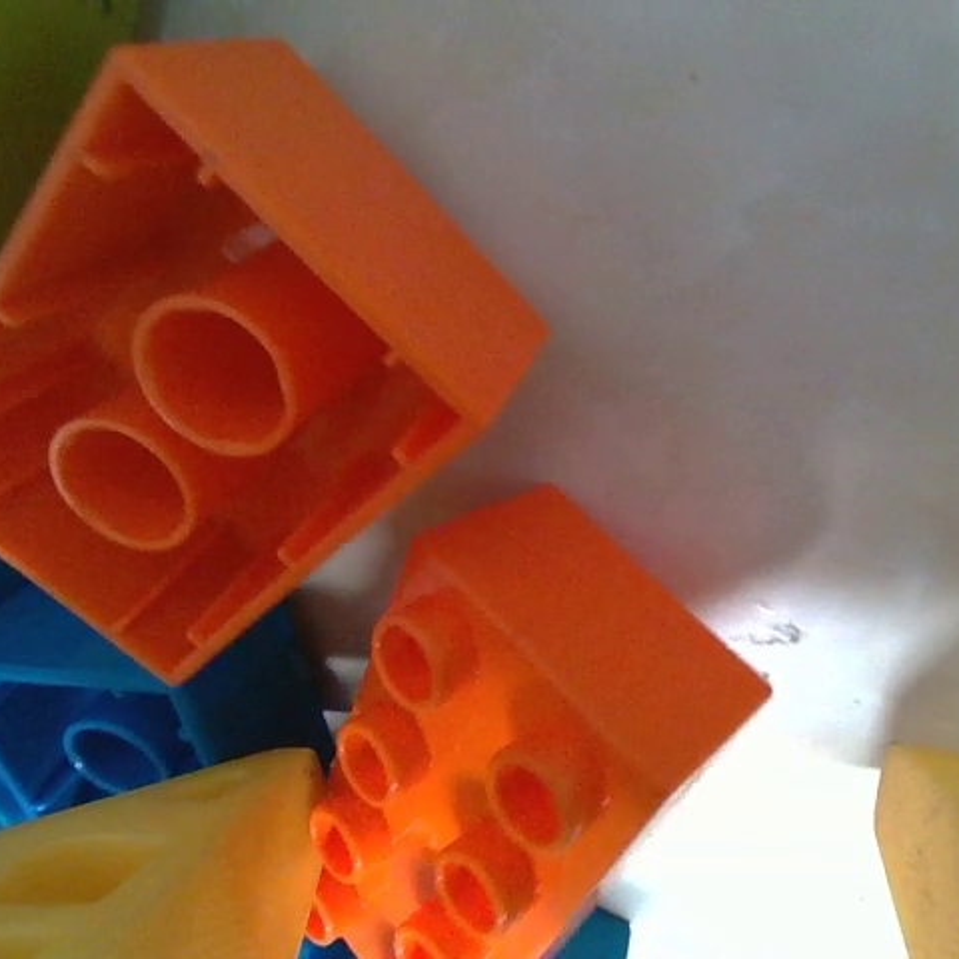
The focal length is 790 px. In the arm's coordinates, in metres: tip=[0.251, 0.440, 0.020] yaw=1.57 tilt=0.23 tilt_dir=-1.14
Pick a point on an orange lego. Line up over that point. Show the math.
Orange lego: pixel (528, 720)
Where the gripper would land: (603, 785)
Offset right in the picture ≈ -0.004 m
Offset up in the picture ≈ 0.024 m
Picture right, in the arm's axes = (cos(yaw), sin(yaw)) = (cos(1.57), sin(1.57)) = (0.001, 1.000)
Picture up, in the arm's axes = (-sin(yaw), cos(yaw)) = (-1.000, 0.001)
Move = offset right × picture right + offset up × picture up = -0.004 × (0.001, 1.000) + 0.024 × (-1.000, 0.001) = (-0.024, -0.004) m
Goal = tip + move = (0.251, 0.440) + (-0.024, -0.004) = (0.227, 0.436) m
Length of the move = √((-0.024)² + (-0.004)²) = 0.024 m
Lined up before moving (within 0.02 m)? 0.024 ≥ 0.02, so no
